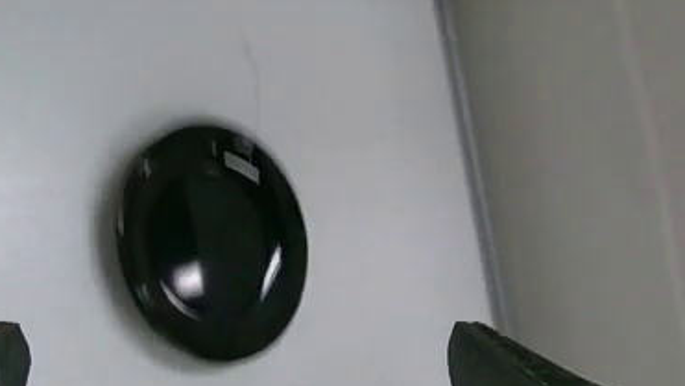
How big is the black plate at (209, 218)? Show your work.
Physical size ≈ 14.3 cm
Edge pixels: (175, 132), (249, 354)
Apparent size = √((249 − 175)² + (354 − 132)²) = 234 px
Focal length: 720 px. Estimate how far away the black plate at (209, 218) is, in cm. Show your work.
Depth = focal length × physical size ÷ apparent size = 720 × 14.3 ÷ 234 = 44.0 cm
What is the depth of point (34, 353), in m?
0.37
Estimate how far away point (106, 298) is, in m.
0.40
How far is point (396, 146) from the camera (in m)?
0.61
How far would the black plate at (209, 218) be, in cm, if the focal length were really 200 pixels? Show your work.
Depth = focal length × physical size ÷ apparent size = 200 × 14.3 ÷ 234 = 12.2 cm
